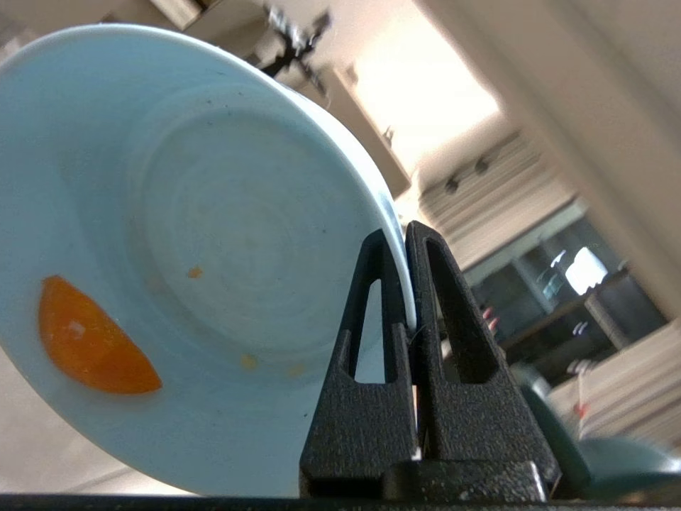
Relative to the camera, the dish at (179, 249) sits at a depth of 16.6 cm.
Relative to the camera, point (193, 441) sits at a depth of 15.5 cm.
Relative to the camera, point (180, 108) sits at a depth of 13.4 cm.
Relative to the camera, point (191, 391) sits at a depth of 16.4 cm.
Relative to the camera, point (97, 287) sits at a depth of 15.9 cm.
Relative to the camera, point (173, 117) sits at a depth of 13.7 cm.
